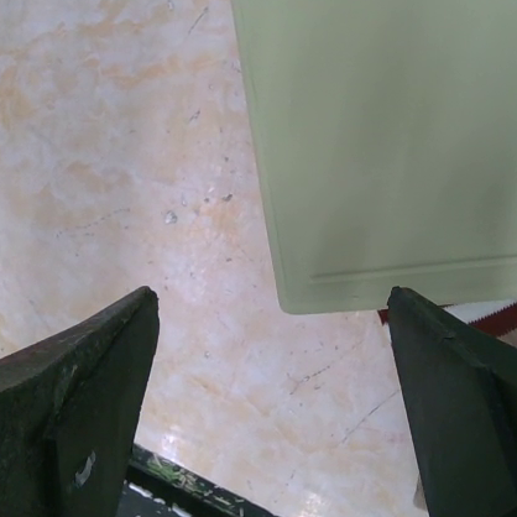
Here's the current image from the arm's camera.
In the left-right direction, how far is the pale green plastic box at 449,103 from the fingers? Close to 2.3 in to the right.
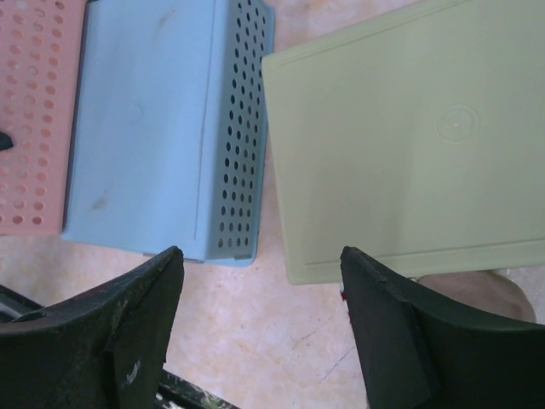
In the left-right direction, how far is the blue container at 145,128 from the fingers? Close to 4.6 in to the left.
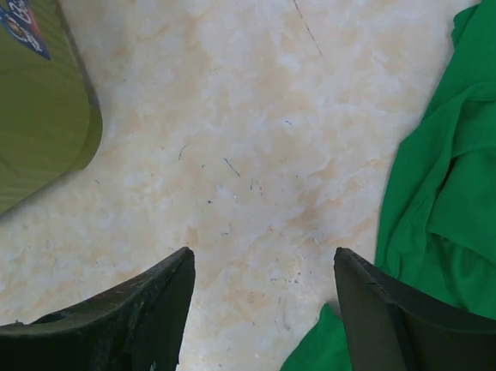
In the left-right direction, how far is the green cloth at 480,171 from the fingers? Close to 5.7 in to the right.
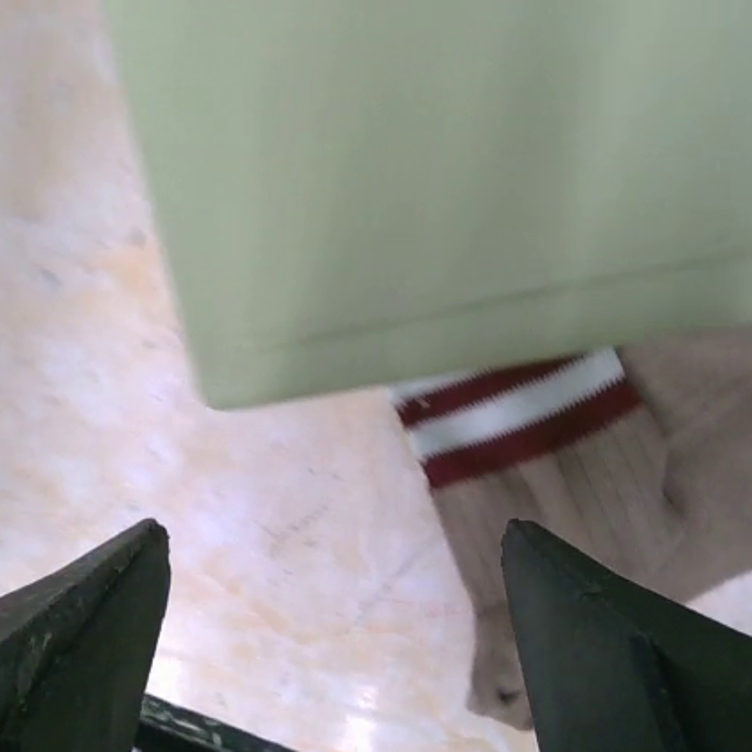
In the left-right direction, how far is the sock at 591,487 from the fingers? Close to 3.0 in to the right.
